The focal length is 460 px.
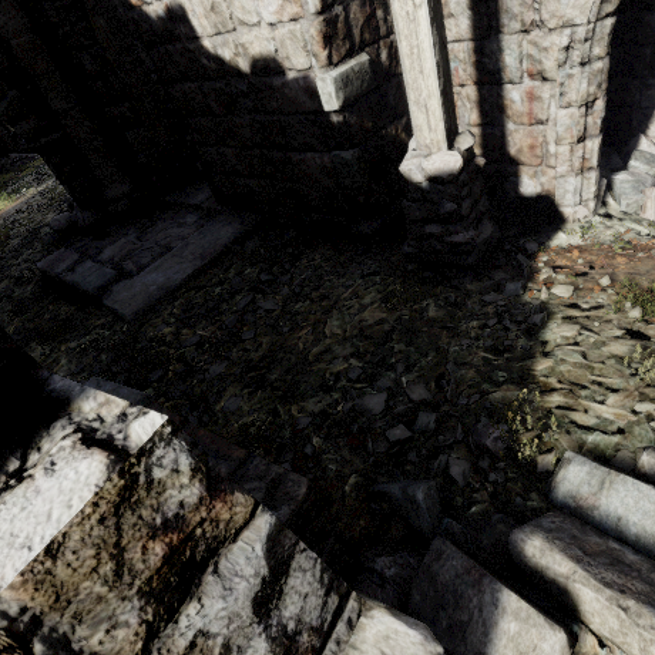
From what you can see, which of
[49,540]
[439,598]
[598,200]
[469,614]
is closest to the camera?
[49,540]

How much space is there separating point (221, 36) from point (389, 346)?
3.82 meters

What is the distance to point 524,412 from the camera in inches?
112

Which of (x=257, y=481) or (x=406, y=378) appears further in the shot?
(x=406, y=378)

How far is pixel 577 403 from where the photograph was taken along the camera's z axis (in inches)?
109

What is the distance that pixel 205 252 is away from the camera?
6.47 metres

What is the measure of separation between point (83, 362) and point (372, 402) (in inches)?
151

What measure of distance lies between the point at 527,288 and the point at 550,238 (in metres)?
1.14

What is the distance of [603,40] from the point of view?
12.3 ft

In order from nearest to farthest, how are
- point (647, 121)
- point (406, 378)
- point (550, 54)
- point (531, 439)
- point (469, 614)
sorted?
point (469, 614), point (531, 439), point (406, 378), point (550, 54), point (647, 121)

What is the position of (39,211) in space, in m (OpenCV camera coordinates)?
(-7.93, -3.21, 13.37)

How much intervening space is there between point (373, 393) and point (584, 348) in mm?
1564

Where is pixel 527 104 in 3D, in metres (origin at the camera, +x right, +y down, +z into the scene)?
(1.99, -2.20, 4.39)

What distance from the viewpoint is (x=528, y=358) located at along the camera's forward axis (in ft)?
10.6

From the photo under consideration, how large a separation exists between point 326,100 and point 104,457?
4309mm

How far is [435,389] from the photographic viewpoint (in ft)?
10.8

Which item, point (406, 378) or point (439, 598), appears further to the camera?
point (406, 378)

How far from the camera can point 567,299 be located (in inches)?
146

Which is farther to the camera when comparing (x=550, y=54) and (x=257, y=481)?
(x=550, y=54)

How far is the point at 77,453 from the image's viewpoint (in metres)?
1.06

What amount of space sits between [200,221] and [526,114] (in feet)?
16.5

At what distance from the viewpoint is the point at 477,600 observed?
1859 mm

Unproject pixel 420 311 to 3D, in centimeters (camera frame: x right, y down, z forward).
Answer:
(86, -15, 408)
